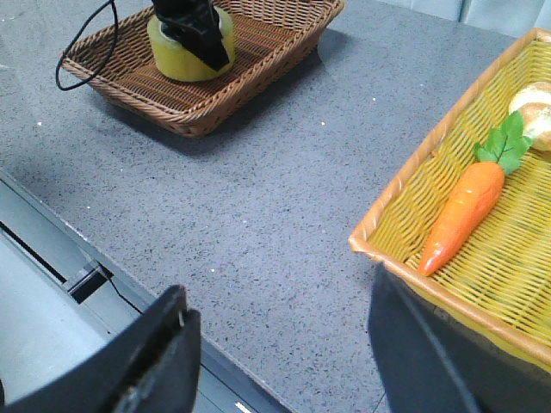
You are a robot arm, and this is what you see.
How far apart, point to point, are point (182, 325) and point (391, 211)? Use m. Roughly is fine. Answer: About 0.28 m apart.
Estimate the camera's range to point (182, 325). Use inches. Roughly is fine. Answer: Maybe 4 in.
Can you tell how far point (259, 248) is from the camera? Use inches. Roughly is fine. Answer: The camera is 16 in from point (259, 248).
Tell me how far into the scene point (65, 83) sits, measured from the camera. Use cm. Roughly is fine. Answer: Estimated at 62 cm.
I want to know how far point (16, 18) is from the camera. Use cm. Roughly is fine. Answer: It's about 77 cm away.
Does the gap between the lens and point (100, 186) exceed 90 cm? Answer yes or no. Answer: no
